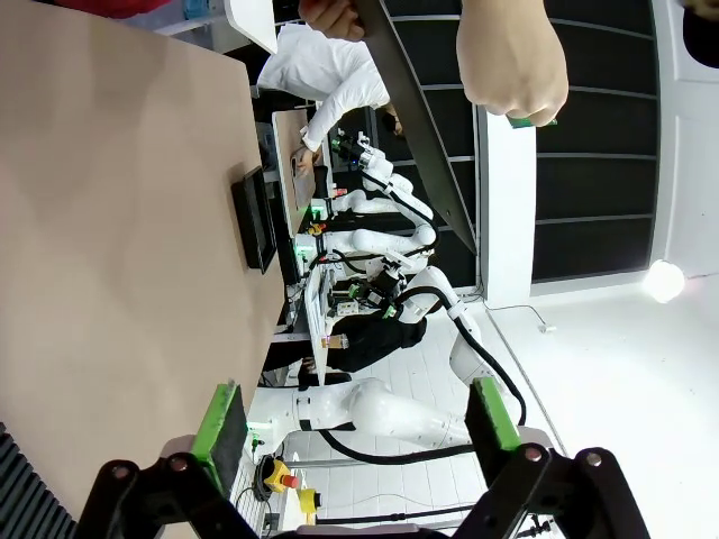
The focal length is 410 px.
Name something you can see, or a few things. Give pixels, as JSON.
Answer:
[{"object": "PCB", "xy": [528, 118]}]

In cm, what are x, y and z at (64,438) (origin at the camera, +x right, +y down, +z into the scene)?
(-20.9, 11.6, 21.8)

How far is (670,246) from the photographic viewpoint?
461.3cm

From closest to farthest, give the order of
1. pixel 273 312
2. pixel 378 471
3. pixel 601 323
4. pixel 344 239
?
pixel 273 312 → pixel 344 239 → pixel 378 471 → pixel 601 323

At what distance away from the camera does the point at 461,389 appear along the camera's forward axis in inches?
157.05

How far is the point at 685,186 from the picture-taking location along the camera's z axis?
4.055 meters

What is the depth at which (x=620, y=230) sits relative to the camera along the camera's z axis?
16.246ft

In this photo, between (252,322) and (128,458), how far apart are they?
1.465 feet

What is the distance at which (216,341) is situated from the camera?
55.2 centimetres

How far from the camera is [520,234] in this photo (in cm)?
474.7

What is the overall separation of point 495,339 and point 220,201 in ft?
14.349

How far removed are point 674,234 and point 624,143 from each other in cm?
148.4

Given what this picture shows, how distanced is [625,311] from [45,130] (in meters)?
5.618

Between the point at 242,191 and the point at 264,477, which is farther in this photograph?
the point at 264,477

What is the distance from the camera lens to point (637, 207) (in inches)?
188.97

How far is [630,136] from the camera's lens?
14.342ft

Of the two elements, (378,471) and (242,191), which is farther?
(378,471)

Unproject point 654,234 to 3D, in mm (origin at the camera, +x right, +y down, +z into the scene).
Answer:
(4401, -619, 4923)
